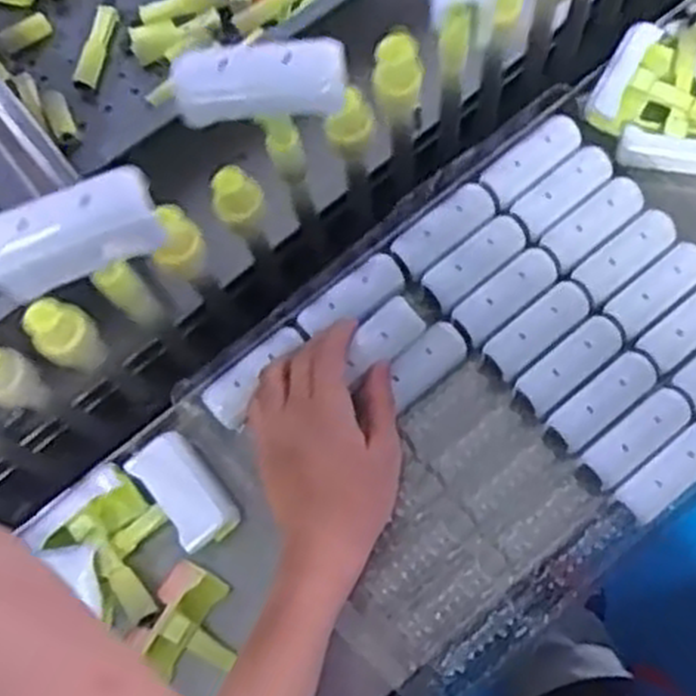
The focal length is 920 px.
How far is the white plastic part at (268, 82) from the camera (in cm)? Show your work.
Edge pixels: (171, 90), (347, 72)
Real size ≈ 8.1 cm
Size in pixels = √((347 - 171)² + (90 - 72)²) = 177 px
Distance = focal length · real size / size in pixels = 920 · 8.1 / 177 = 42.1 cm
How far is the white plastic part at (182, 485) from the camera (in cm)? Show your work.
Edge pixels: (149, 442), (220, 540)
Real size ≈ 7.9 cm
Size in pixels = √((220 - 149)² + (540 - 442)²) = 121 px
Distance = focal length · real size / size in pixels = 920 · 7.9 / 121 = 60.1 cm
